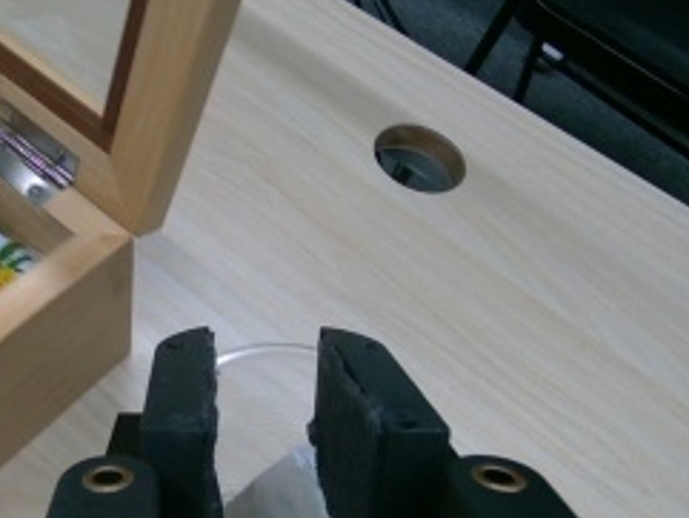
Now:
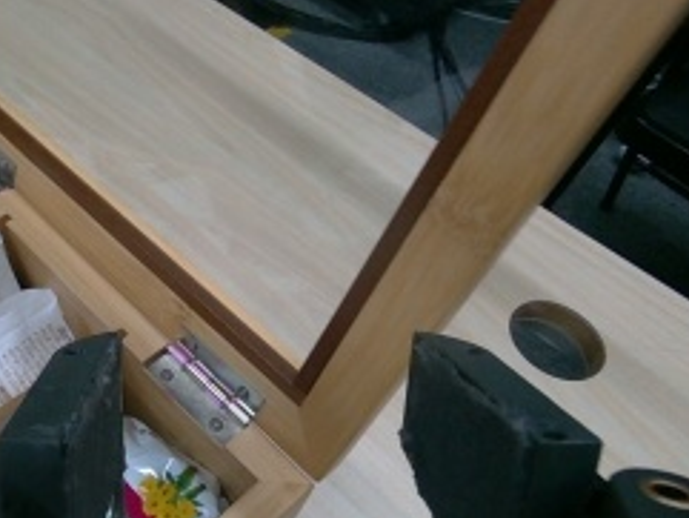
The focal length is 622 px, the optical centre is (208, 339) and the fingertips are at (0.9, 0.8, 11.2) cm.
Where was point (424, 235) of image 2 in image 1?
out of view
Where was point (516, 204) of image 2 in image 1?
out of view
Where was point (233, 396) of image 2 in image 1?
[51, 164]
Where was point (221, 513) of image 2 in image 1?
[35, 266]
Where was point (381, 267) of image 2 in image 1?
out of view
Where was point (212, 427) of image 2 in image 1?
[32, 194]
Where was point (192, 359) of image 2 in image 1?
[12, 133]
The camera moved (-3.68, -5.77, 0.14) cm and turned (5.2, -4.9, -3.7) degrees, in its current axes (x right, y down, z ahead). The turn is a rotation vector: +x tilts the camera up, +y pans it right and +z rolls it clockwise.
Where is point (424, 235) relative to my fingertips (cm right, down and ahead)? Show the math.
In image 1: out of view, so can't triangulate
Depth ~ 14.0 cm
Right of the camera = (x - centre x) * depth / focal length = (424 - 208) * 14.0 / 622 = 4.9 cm
Down from the camera = (y - centre y) * depth / focal length = (235 - 339) * 14.0 / 622 = -2.3 cm
From the fingertips = (right, down, depth) - fingertips = (4.9, -2.3, 14.0) - (0.9, 0.8, 11.2) = (4.0, -3.1, 2.8) cm
Between the fingers? no
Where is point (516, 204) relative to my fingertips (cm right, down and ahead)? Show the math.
In image 1: out of view, so can't triangulate
Depth ~ 12.6 cm
Right of the camera = (x - centre x) * depth / focal length = (516 - 208) * 12.6 / 622 = 6.2 cm
Down from the camera = (y - centre y) * depth / focal length = (204 - 339) * 12.6 / 622 = -2.7 cm
From the fingertips = (right, down, depth) - fingertips = (6.2, -2.7, 12.6) - (0.9, 0.8, 11.2) = (5.3, -3.5, 1.4) cm
Between the fingers? no
